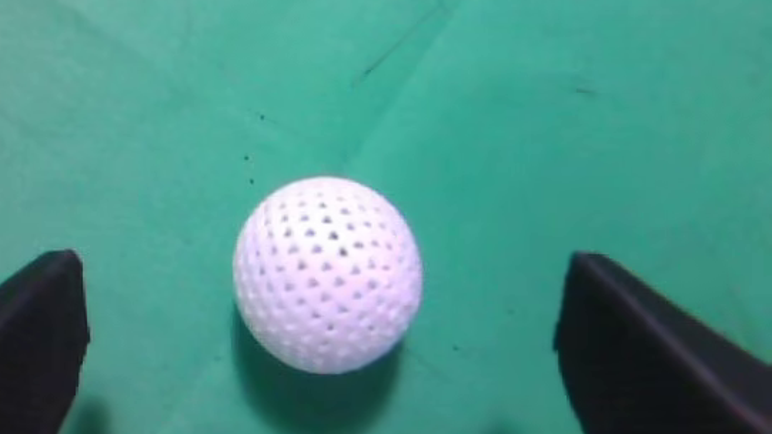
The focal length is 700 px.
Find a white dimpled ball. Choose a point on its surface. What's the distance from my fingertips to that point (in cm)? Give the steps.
Where the fingertips would meet: at (328, 304), depth: about 12.0 cm
White dimpled ball: at (326, 261), depth: about 13.3 cm
Forward = object depth - fingertip depth = 13.3 - 12.0 = 1.3 cm
Right of the fingertips: about 0.0 cm
Down from the fingertips: about -0.5 cm
Straight-line distance = sqrt(forward^2 + right^2 + down^2) = sqrt(1.3^2 + 0.0^2 + (-0.5)^2) = 1.4 cm
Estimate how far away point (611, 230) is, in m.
0.182
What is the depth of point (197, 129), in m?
0.173
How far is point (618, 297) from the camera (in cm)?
10.5
